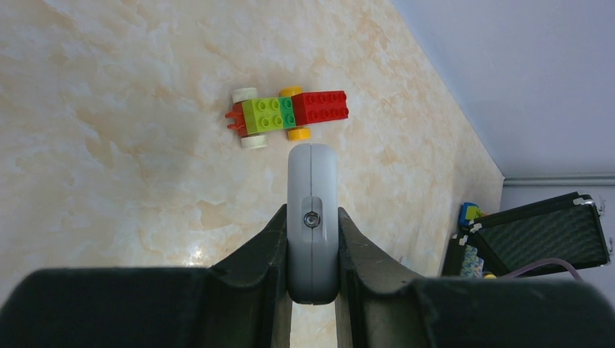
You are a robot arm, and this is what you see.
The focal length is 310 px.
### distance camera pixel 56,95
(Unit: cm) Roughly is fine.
Pixel 56,95 sits about 23 centimetres away.

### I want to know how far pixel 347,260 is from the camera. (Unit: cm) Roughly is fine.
About 9 centimetres.

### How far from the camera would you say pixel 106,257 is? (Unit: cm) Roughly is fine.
About 25 centimetres.

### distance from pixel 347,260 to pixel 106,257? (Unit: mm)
Estimated: 244 millimetres.

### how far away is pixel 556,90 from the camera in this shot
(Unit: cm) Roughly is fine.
It's roughly 62 centimetres from the lens.

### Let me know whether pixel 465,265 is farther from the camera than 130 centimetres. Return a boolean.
False

